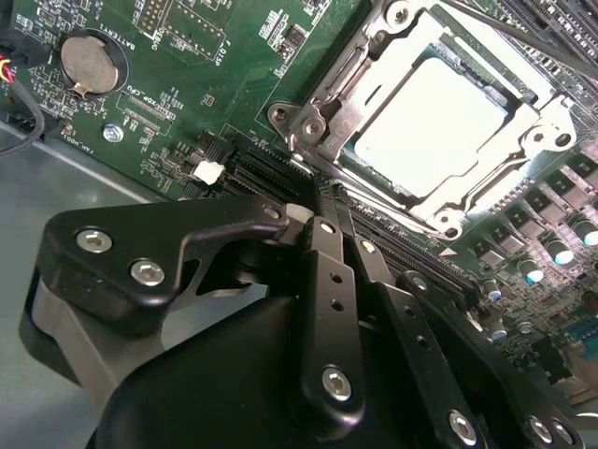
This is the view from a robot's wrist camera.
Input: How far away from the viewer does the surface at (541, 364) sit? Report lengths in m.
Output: 0.205m
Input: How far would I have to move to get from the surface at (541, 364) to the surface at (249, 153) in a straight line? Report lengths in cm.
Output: 19.7cm
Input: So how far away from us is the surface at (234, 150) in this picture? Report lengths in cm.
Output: 13.8cm
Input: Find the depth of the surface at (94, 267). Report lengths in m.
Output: 0.066m
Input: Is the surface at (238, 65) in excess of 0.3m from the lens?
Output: no
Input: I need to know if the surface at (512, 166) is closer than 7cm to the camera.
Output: no
